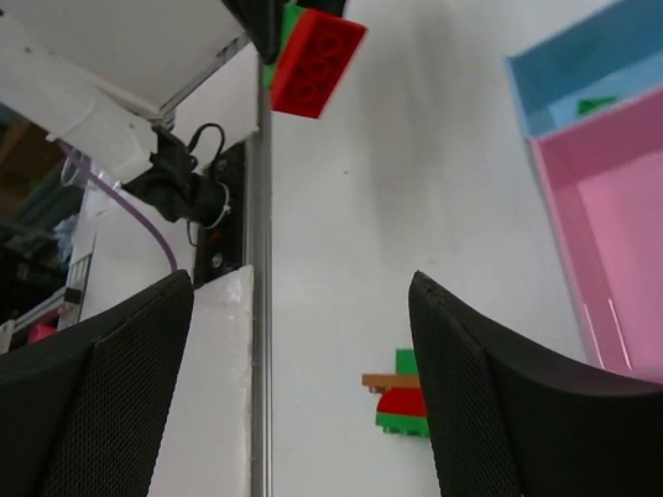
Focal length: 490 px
Since the light blue bin at (654, 35) won't move, the green lego at (291, 15) must go to the right in the image to meet it.
In this picture, the wide pink bin at (630, 173) is positioned, with respect to the green lego at (291, 15), to the right.
Moving the wide pink bin at (630, 173) over to the red lego at (324, 41) requires a horizontal shift in the frame to the left.
Vertical direction in the photo, the red lego at (324, 41) to the wide pink bin at (630, 173): down.
